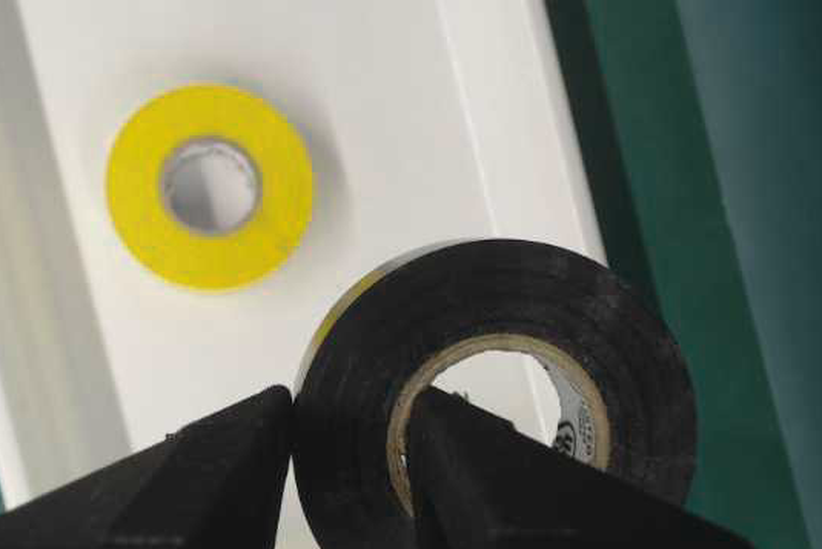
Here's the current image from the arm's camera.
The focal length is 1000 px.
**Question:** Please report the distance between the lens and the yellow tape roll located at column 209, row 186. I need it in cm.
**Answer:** about 36.7cm

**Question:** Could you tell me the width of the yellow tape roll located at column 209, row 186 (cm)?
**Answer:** about 7.3cm

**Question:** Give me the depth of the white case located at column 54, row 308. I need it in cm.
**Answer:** about 36.3cm

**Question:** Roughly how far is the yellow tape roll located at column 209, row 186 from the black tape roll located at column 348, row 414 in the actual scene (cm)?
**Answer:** about 23.6cm

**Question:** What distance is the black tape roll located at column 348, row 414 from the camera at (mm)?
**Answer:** about 150mm

